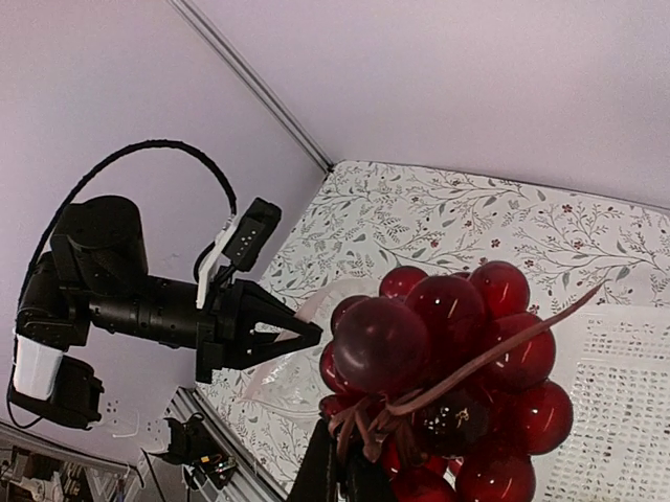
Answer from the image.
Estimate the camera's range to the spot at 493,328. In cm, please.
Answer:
9.8
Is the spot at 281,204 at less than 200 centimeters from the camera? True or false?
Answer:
true
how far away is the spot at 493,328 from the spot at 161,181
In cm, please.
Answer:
76.0
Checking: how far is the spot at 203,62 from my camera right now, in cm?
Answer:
70.2
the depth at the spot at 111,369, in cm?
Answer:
69.4
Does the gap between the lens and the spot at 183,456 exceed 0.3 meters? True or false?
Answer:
true
